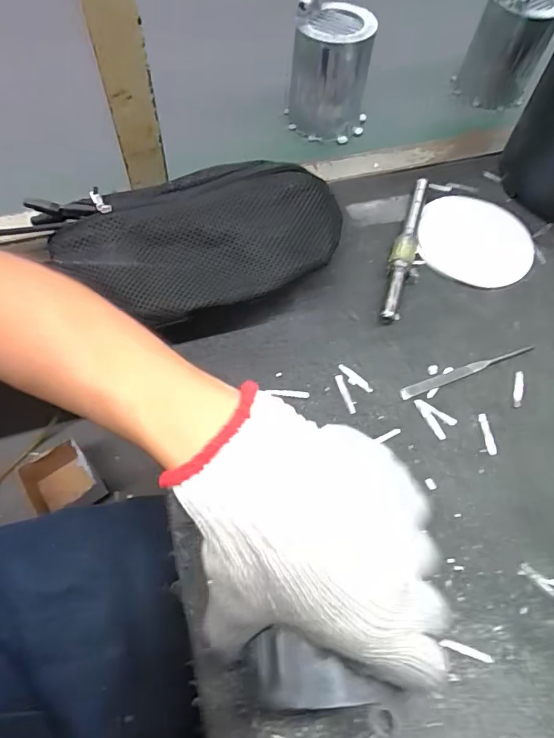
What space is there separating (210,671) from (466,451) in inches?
10.02

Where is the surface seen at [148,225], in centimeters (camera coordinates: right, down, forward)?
(-11.0, -12.3, 39.0)

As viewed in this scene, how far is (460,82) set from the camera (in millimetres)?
632

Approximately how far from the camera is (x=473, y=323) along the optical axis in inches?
17.60

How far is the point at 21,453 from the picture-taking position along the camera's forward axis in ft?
3.757

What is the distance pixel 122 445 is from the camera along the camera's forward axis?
3.740ft

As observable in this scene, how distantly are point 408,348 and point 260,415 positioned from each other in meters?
0.258

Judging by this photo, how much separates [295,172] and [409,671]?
38.0 centimetres

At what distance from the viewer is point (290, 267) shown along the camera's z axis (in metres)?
0.401

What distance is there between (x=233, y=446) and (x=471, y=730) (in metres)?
0.268

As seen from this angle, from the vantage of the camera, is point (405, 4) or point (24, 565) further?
point (405, 4)

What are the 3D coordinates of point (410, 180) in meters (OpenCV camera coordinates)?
(0.153, -0.217, 0.528)

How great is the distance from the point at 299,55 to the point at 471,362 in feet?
1.266

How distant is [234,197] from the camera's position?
1.313 feet

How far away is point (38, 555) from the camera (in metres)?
0.408

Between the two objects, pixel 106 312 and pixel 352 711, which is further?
pixel 352 711

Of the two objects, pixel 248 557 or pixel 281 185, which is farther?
pixel 281 185

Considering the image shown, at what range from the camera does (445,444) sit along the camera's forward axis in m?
0.393

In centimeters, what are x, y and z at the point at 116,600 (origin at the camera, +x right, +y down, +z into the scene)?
(-14.0, 20.0, 40.6)

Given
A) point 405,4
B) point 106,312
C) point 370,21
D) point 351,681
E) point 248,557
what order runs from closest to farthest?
point 248,557
point 351,681
point 106,312
point 370,21
point 405,4

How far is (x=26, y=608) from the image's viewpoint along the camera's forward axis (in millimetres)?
380

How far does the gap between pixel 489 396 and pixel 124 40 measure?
42.4 cm

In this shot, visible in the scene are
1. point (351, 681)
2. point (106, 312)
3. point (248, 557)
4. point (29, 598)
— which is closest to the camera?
point (248, 557)
